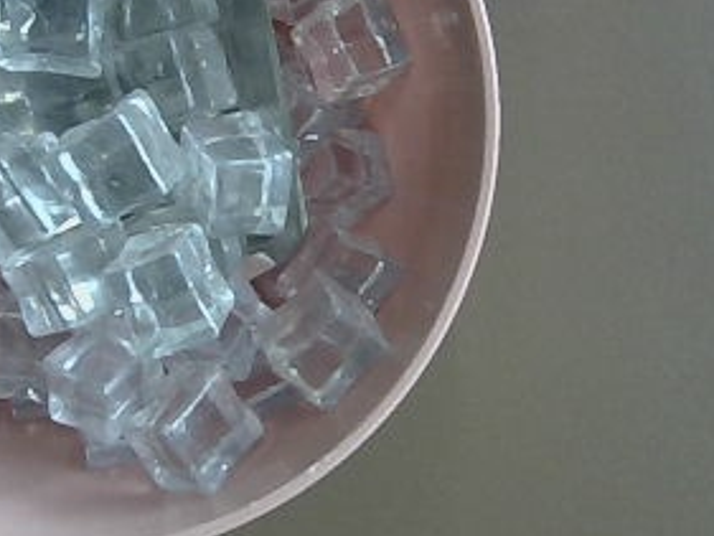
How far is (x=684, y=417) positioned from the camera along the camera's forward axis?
37.1cm

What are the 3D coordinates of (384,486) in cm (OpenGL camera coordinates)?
(0.8, -6.7, -36.1)

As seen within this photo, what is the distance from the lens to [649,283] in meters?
0.369

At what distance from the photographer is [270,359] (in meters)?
0.285

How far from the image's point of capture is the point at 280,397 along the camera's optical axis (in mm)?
289

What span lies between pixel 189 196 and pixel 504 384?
0.453 feet

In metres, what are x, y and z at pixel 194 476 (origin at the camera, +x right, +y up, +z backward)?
(-0.038, -0.049, -0.276)

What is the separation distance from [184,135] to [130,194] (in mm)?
18

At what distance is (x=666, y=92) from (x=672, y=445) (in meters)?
0.108

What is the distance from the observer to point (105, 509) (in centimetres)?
28.3

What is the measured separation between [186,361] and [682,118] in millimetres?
181

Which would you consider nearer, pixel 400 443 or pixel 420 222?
pixel 420 222

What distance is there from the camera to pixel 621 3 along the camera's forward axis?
14.40 inches

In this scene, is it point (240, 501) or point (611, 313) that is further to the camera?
point (611, 313)

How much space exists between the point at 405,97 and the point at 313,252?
5.0 centimetres

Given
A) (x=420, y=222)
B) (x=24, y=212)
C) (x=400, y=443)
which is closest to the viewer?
(x=24, y=212)

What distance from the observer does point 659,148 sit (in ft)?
1.208

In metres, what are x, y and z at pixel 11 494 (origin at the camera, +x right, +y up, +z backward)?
(-0.086, -0.056, -0.286)

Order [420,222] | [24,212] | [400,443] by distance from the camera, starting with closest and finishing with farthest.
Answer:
[24,212]
[420,222]
[400,443]

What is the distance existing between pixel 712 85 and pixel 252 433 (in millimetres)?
185

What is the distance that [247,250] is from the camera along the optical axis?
0.280 m

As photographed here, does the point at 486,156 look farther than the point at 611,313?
No

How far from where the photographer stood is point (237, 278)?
28.2 cm
